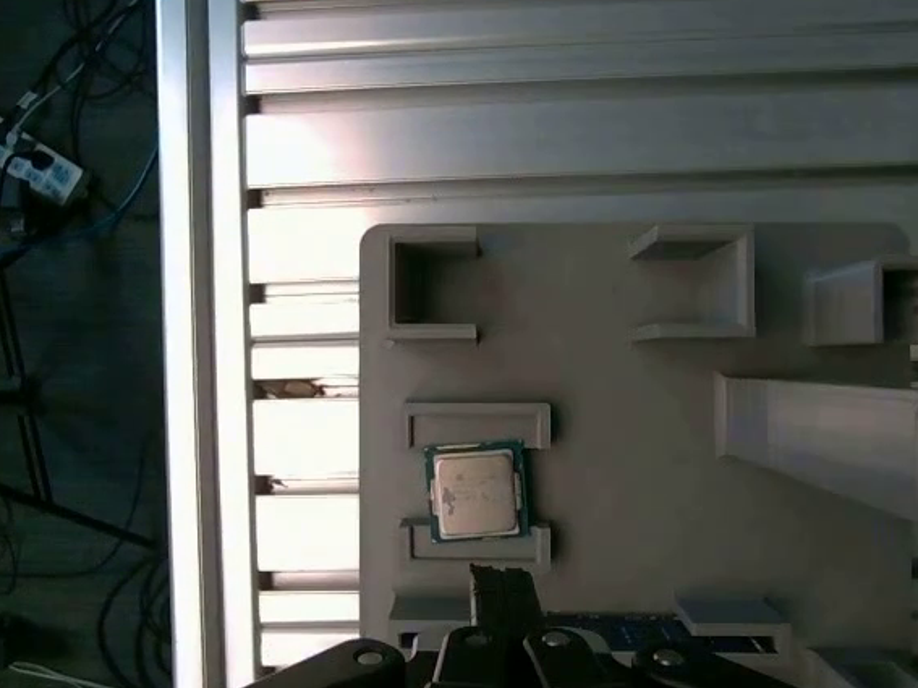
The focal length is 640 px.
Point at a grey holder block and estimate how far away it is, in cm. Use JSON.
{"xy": [709, 258], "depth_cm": 24.1}
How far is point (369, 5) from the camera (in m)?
0.267
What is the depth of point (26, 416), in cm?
111.7
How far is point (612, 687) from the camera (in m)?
0.092
